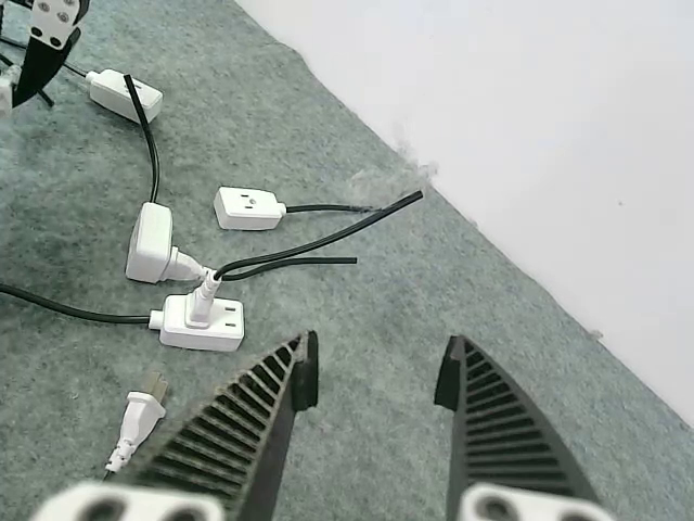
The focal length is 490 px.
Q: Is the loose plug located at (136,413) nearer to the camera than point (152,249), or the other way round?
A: I'd say the loose plug located at (136,413).
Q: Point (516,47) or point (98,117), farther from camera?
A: I'd go with point (516,47).
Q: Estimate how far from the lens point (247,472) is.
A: It's about 83 millimeters away.
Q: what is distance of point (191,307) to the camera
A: 298 millimeters, roughly.
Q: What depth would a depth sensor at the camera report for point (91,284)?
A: I'd say 305 millimeters.
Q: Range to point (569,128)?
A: 503 millimeters or so.
